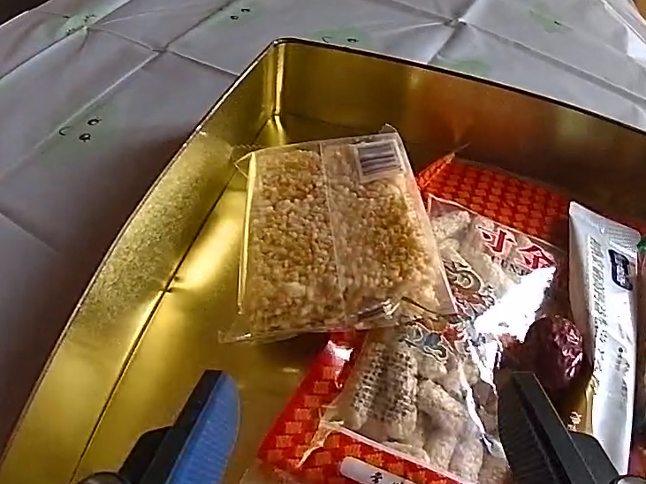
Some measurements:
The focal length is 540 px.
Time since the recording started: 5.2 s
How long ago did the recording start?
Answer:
The recording started 5.2 seconds ago.
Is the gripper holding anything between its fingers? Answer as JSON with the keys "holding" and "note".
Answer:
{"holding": null, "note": "The fingers are open and nothing is gripped between them."}
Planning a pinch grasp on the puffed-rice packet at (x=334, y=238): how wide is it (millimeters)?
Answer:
75
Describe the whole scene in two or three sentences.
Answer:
An open, shiny gold metal container sits on a pale, creased table covering and holds several packaged snacks. Among them are a clear packet of a grainy, golden snack, a red-patterned bag with a clear window and a slim white packet, along with a dark red, wrinkled item. Two gripper fingers reach in from the bottom of the view.
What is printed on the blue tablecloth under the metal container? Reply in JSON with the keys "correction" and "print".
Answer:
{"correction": "The tablecloth is not blue; it is whitish grey.", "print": "faint green patches with small dark marks"}
